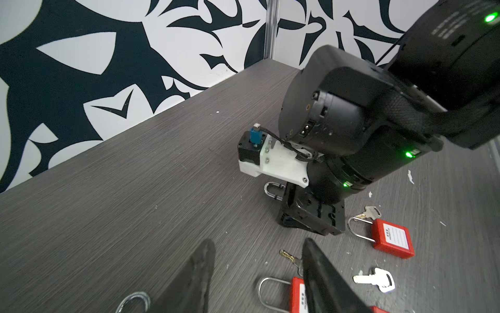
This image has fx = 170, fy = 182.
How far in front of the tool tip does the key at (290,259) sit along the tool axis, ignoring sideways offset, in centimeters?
9.6 cm ahead.
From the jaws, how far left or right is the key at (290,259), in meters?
Looks like 0.051 m to the right.
